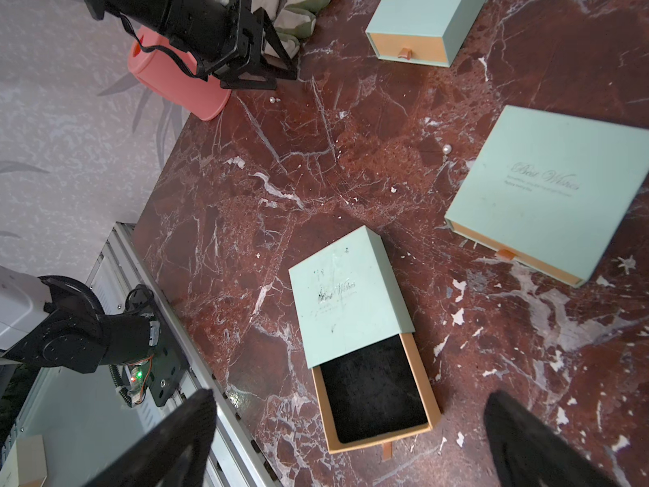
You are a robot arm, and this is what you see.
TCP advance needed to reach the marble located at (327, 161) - 273 millimeters
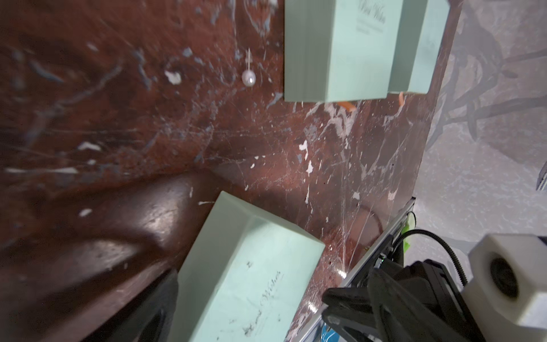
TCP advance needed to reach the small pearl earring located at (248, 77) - 55 millimeters
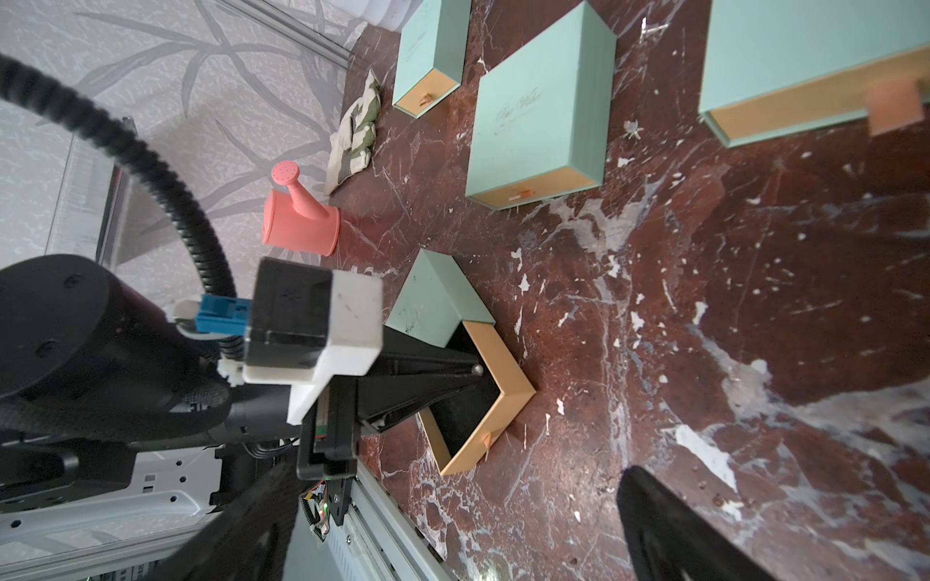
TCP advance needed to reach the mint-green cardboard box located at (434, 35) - 338 millimeters
